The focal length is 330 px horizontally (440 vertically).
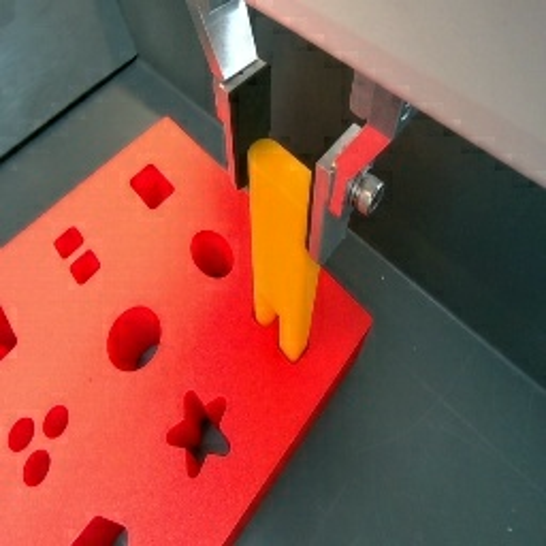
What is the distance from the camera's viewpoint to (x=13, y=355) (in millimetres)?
222

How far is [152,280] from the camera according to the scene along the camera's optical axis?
242 mm

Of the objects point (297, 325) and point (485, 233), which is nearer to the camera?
point (297, 325)

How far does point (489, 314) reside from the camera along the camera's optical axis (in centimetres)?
25.9

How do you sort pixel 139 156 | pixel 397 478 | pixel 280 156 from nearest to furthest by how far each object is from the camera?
pixel 280 156 < pixel 397 478 < pixel 139 156

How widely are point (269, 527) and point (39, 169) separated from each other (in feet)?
1.17

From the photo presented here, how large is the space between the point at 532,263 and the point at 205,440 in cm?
24.5

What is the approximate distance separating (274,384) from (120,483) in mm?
98

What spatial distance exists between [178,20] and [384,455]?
0.36 meters

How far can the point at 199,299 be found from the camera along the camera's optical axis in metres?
0.23

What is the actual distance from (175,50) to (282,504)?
359 mm

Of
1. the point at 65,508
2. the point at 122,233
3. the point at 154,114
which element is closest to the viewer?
the point at 65,508

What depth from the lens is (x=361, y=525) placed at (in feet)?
0.72

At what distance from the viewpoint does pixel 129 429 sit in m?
0.20

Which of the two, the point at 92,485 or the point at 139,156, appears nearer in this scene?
the point at 92,485

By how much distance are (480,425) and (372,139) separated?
0.22 metres

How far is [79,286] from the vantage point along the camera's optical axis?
24.1 centimetres

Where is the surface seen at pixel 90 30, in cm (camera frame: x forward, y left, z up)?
(40.4, 21.6, 22.3)

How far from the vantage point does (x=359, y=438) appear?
243 mm

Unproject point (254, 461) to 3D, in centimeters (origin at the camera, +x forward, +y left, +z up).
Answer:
(19.3, 0.7, -8.2)

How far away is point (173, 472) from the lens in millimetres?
190

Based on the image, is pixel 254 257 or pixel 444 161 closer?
pixel 254 257

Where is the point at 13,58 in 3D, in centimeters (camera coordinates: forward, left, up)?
(36.8, 28.2, 17.9)
